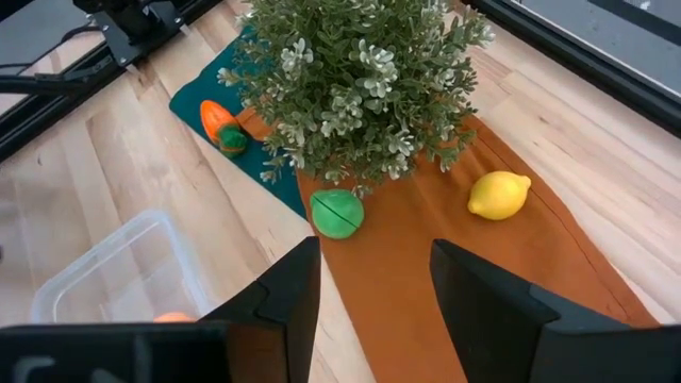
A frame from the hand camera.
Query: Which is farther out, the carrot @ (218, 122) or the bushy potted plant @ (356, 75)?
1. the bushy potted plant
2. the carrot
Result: 2
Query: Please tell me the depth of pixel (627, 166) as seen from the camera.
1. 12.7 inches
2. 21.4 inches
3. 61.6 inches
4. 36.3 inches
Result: 1
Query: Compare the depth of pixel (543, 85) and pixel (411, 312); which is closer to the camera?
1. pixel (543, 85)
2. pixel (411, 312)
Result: 2
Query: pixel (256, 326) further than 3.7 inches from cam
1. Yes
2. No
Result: 2
